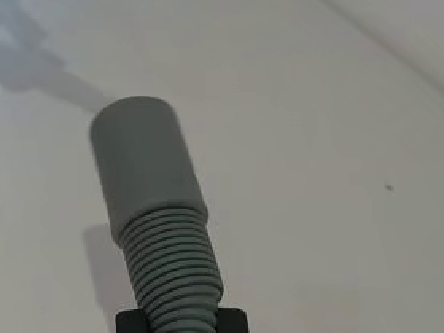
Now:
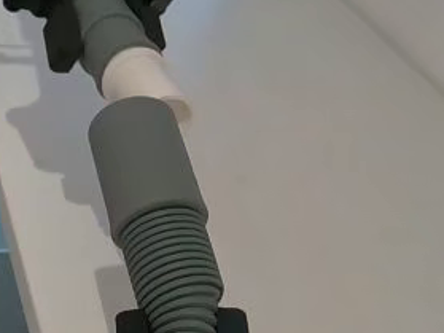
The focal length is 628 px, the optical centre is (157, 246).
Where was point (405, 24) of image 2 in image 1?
out of view
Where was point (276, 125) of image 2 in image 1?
[124, 42]
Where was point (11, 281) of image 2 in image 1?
out of view
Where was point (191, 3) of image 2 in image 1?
out of view
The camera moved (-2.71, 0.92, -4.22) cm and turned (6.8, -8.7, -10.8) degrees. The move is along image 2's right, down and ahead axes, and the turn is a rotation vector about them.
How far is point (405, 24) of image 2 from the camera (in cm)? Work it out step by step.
In image 1: out of view, so can't triangulate
Depth by eye ≈ 71.7 cm
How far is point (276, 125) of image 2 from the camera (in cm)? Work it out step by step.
In image 1: (124, 42)
Lens distortion: small
Corrected for the turn = (124, 42) rotated by (-6.8, 8.7, 10.8) degrees = (250, 127)
Shift in x = 250 − 276 = -26 px
Pixels from centre = 250 − 157 = 93 px
Depth = (focal length × move right − pixels from centre × move ahead) ÷ shift = (628 × (-2.71) − 93 × (-4.22)) ÷ (-26) = (-1701.88 − (-392.46)) ÷ (-26) = -1309.42 ÷ (-26) = 50.4 cm
